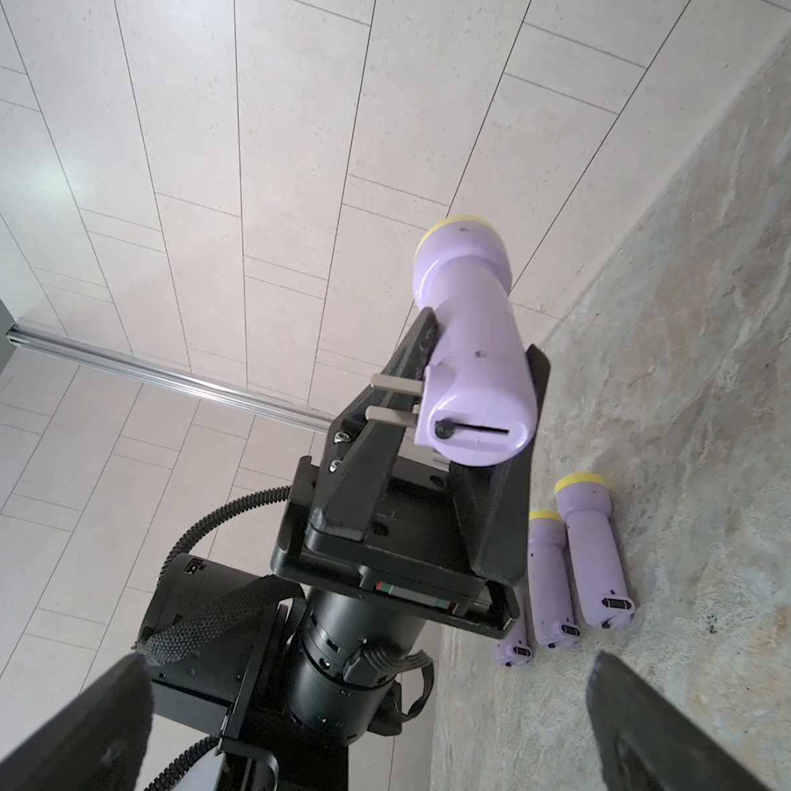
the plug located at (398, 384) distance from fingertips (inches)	3.2
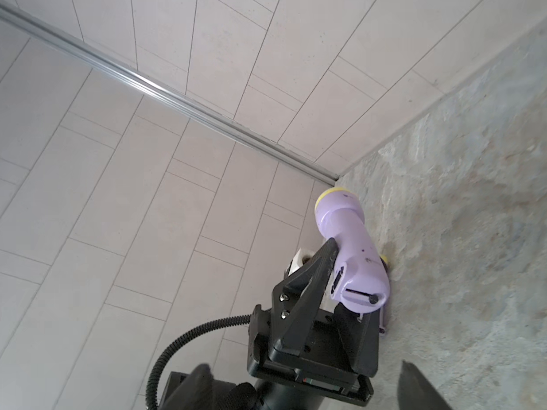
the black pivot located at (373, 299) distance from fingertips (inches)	4.9
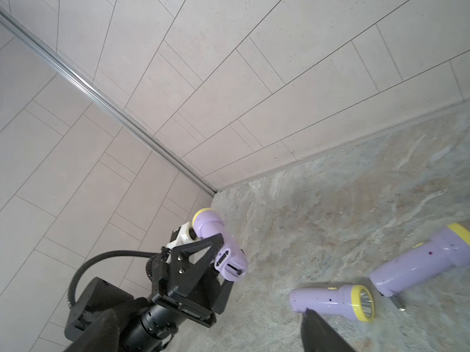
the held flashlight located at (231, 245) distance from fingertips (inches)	7.8
